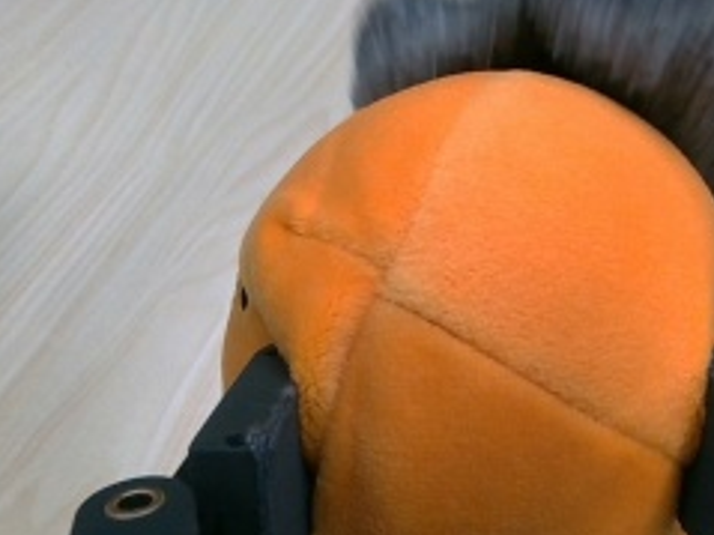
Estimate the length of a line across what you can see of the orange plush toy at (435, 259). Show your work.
Real span ≈ 6.7 cm
Edge pixels: (287, 179), (700, 402)
Span in pixels = √((700 - 287)² + (402 - 179)²) = 469 px
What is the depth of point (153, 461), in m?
0.22
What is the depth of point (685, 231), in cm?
9.1
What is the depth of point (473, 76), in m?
0.10
